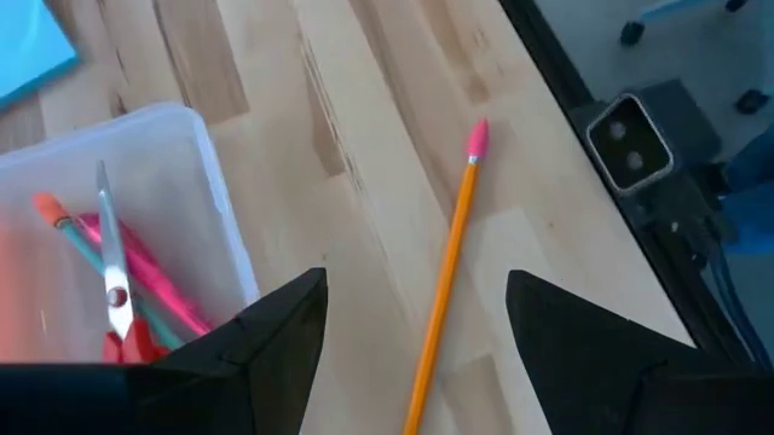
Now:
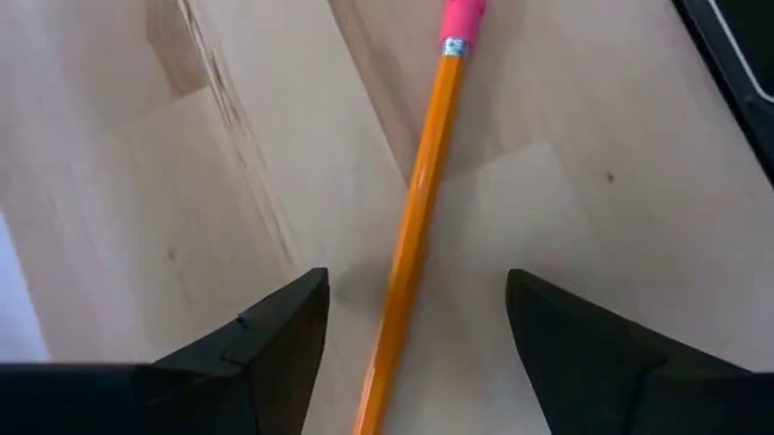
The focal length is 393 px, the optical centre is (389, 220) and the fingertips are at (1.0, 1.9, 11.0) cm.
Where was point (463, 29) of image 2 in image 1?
[478, 151]
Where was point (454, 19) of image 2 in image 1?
[473, 146]
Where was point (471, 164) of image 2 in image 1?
[482, 216]
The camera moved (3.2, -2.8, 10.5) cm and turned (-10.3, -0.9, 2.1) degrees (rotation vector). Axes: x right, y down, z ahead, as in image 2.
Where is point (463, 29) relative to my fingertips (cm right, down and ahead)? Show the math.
In image 1: (478, 151)
Lens distortion: small
With the camera's turn undone = (478, 151) rotated by (10.3, 0.9, -2.1) degrees = (485, 71)
Shift in y = 71 - 29 = 42 px
Pixels from centre = 71 - 220 = -149 px
Depth = (focal length · move down - pixels from centre · move ahead) / shift = (393 · (-2.8) - (-149) · 10.5) / 42 = (-1100.4 - (-1564.5)) / 42 = 464.1 / 42 = 11.1 cm
Right of the camera = (x - centre x) · depth / focal length = (463 - 389) · 11.1 / 393 = 2.1 cm
Down from the camera = (y - centre y) · depth / focal length = (29 - 220) · 11.1 / 393 = -5.4 cm
From the fingertips = (right, down, depth) - fingertips = (2.1, -5.4, 11.1) - (1.0, 1.9, 11.0) = (1.1, -7.3, 0.1) cm
Would the fingertips close on that exact spot? no
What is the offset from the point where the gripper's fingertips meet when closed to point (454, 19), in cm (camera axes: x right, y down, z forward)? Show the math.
In image 1: (473, 146)
Lens distortion: small
With the camera's turn undone = (473, 146) rotated by (10.3, 0.9, -2.1) degrees = (480, 66)
Shift in y = 66 - 19 = 47 px
Pixels from centre = 66 - 220 = -154 px
Depth = (focal length · move down - pixels from centre · move ahead) / shift = (393 · (-2.8) - (-154) · 10.5) / 47 = (-1100.4 - (-1617)) / 47 = 516.6 / 47 = 11.0 cm
Right of the camera = (x - centre x) · depth / focal length = (454 - 389) · 11.0 / 393 = 1.8 cm
Down from the camera = (y - centre y) · depth / focal length = (19 - 220) · 11.0 / 393 = -5.6 cm
From the fingertips = (right, down, depth) - fingertips = (1.8, -5.6, 11.0) - (1.0, 1.9, 11.0) = (0.8, -7.5, 0.0) cm
Would the fingertips close on that exact spot? no
